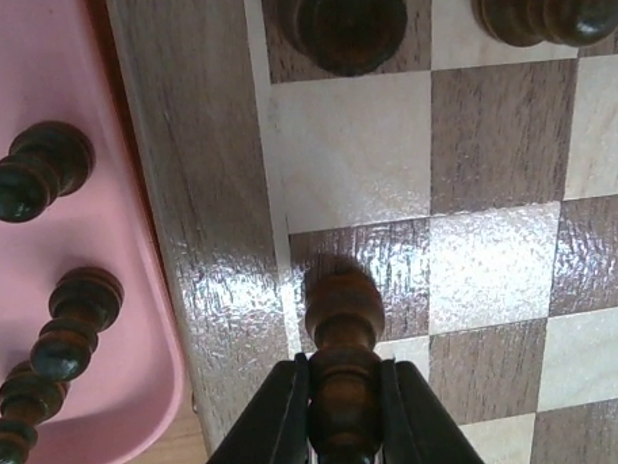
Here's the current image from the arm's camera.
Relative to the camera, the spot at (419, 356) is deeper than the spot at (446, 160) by 2 centimeters.
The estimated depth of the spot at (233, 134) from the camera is 10 centimeters.
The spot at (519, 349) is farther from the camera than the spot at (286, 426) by 6 centimeters.
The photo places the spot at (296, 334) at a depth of 12 centimeters.
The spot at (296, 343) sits 12 centimeters from the camera.
